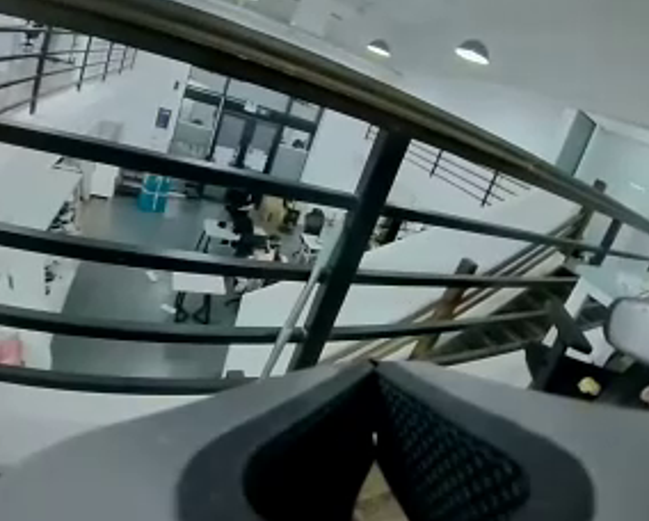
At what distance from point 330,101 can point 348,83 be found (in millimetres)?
44

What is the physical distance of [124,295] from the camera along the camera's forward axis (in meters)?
5.04

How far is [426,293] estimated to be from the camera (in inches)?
131.22

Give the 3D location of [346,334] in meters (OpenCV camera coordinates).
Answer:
(0.056, 0.198, 0.923)

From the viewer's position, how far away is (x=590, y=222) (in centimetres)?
445.4

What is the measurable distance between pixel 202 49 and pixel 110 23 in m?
0.13

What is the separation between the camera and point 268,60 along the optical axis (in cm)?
46.6

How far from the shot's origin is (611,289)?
38.48 inches

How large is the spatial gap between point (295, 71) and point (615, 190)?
6615 mm

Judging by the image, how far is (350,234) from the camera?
0.73m

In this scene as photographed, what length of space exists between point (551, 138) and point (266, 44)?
594.9 centimetres

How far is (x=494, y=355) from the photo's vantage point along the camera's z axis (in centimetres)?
142.0

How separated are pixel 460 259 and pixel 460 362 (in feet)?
8.09

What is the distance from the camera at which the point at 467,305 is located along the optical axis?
3811 mm

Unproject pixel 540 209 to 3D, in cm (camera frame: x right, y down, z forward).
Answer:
(266.6, -56.3, 375.9)

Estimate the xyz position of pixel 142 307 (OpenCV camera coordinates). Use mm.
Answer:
(-2708, 759, 5019)

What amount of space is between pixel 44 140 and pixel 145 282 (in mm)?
5607

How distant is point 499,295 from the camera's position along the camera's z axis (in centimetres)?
401.5
